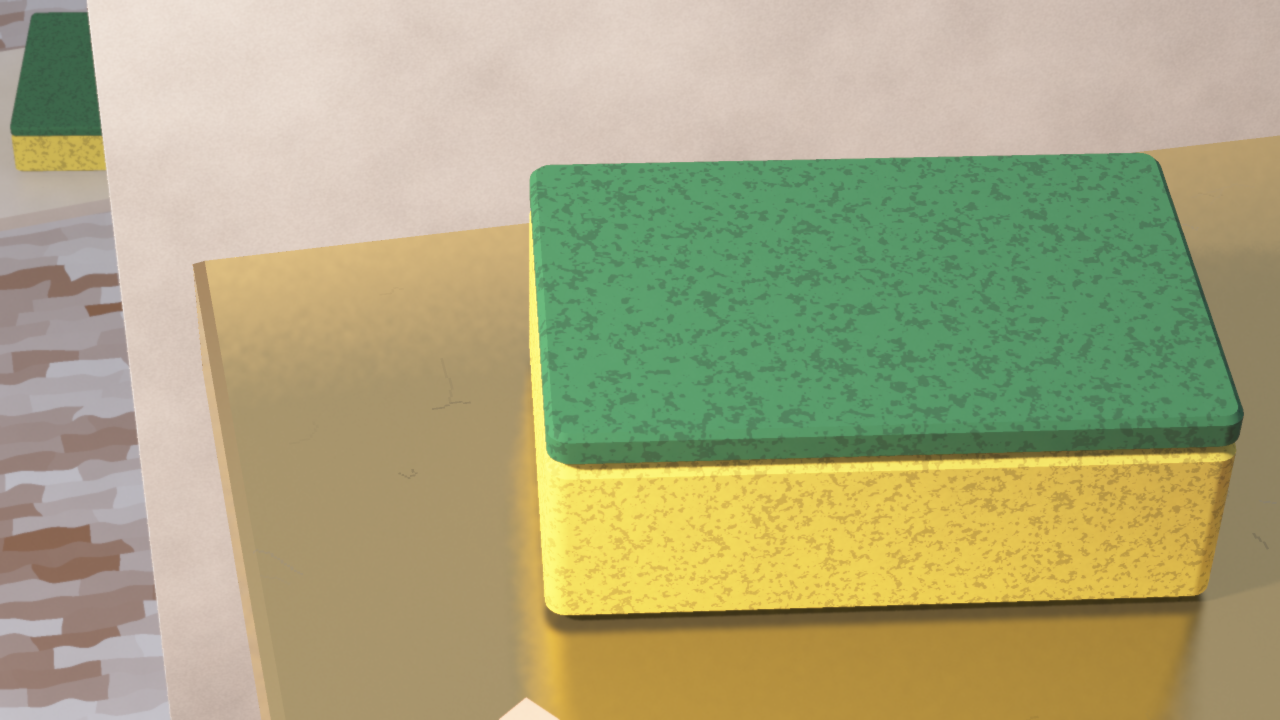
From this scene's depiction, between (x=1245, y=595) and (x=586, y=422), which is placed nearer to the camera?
(x=586, y=422)

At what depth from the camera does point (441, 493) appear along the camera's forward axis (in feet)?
1.509

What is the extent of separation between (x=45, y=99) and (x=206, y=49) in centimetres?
90.4

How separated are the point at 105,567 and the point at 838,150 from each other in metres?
0.688

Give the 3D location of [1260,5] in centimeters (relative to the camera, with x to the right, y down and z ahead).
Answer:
(15.6, -8.9, 73.4)

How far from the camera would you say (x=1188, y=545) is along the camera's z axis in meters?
0.437

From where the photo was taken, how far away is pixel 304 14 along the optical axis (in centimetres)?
67.4

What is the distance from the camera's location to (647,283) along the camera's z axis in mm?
441

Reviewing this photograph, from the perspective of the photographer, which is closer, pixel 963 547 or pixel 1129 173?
pixel 963 547

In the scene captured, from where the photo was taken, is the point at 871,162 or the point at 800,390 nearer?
the point at 800,390

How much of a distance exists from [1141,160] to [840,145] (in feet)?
0.878

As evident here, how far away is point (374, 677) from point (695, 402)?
6.3cm

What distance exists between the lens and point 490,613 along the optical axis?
44.0 cm

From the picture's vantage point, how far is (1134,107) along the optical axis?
2.449ft

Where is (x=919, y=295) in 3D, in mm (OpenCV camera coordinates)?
(42, -10, 441)

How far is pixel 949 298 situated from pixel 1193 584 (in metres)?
0.057

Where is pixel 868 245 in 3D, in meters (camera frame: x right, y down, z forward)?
(0.035, -0.018, 0.450)

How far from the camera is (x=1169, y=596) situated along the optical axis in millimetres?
444

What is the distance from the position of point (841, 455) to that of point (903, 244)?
45mm

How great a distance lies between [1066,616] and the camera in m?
0.443

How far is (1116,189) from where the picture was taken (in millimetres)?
462
